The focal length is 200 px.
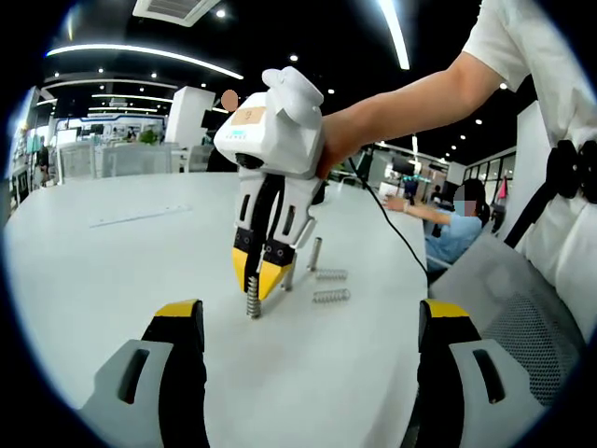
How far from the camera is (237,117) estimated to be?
4.32 inches

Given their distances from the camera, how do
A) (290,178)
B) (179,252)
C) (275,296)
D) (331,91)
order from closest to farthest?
(290,178)
(275,296)
(179,252)
(331,91)

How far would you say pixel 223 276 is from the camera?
0.253 metres

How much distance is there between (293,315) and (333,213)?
0.542 meters

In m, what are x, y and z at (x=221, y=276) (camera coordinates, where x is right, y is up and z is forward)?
(-0.120, -0.082, 0.252)

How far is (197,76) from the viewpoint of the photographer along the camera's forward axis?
3655mm

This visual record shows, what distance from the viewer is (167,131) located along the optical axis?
4354mm

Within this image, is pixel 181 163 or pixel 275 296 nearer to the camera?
pixel 275 296

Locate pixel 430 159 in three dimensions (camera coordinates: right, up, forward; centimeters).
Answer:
(408.1, 196.7, 537.5)

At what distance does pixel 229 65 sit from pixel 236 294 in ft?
16.734

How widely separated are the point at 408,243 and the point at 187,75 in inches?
239.36

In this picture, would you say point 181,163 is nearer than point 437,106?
No

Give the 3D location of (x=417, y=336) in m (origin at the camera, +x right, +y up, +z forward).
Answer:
(0.148, -0.157, 0.198)

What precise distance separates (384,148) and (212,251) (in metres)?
6.513

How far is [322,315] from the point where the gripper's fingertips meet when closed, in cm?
12.8

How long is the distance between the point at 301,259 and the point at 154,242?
0.915ft

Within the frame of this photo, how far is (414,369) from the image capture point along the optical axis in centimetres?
14.7

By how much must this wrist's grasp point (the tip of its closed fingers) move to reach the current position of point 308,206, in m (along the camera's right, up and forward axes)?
(-0.002, 0.068, 0.045)

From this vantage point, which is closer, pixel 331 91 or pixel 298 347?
pixel 298 347

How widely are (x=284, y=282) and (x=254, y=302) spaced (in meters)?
0.071

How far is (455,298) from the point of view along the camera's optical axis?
9.23 inches

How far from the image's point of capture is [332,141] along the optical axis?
0.169 meters

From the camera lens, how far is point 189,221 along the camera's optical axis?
0.394 meters

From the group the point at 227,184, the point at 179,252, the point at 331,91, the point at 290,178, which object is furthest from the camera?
the point at 331,91

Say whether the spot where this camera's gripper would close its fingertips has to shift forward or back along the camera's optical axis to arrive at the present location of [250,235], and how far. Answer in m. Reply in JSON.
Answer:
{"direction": "forward", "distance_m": 0.064}

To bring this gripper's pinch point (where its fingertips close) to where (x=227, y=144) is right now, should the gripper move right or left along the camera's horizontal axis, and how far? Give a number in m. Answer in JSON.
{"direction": "left", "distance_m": 0.054}

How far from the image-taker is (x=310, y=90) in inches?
3.81
